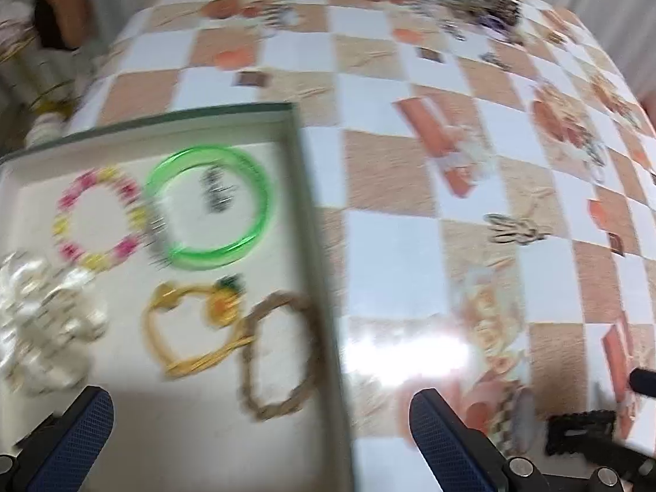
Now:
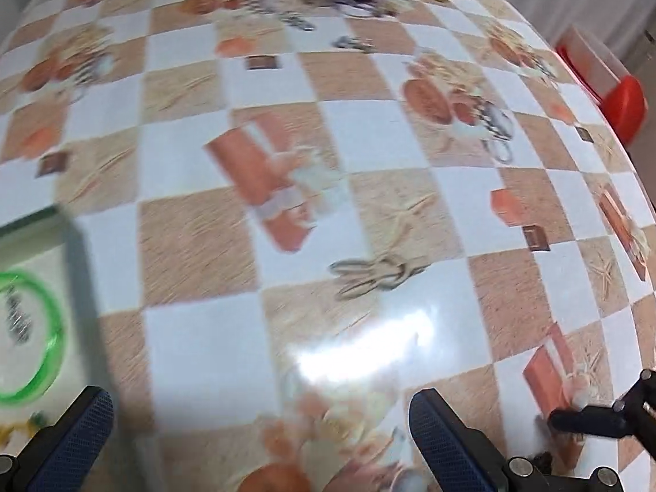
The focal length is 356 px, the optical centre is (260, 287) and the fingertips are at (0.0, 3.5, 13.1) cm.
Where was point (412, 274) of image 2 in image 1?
[538, 238]
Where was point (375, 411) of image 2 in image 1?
[510, 332]
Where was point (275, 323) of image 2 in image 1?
[448, 245]
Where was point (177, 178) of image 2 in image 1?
[372, 119]
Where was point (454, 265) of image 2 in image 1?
[562, 242]
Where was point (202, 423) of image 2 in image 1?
[388, 312]
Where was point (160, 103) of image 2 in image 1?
[351, 61]
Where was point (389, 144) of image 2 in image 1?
[523, 143]
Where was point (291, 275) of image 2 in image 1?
[460, 214]
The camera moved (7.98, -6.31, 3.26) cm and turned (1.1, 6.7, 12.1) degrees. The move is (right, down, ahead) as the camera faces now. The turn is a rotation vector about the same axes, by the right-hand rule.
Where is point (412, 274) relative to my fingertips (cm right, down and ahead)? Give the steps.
Match in image 1: (538, 238)
Lens distortion: too large to triangulate
Depth ≈ 19.0 cm
Right of the camera ≈ 8.7 cm
Down from the camera ≈ -0.8 cm
Offset = (right, down, depth) - fingertips = (8.7, -0.8, 19.0) - (0.0, 3.5, 13.1) = (8.7, -4.3, 5.9) cm
Between the fingers? no
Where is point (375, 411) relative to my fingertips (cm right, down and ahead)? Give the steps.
Match in image 1: (510, 332)
Lens distortion: too large to triangulate
Depth ≈ 16.8 cm
Right of the camera ≈ 5.9 cm
Down from the camera ≈ 6.3 cm
Offset = (right, down, depth) - fingertips = (5.9, 6.3, 16.8) - (0.0, 3.5, 13.1) = (5.9, 2.8, 3.7) cm
Between the fingers? no
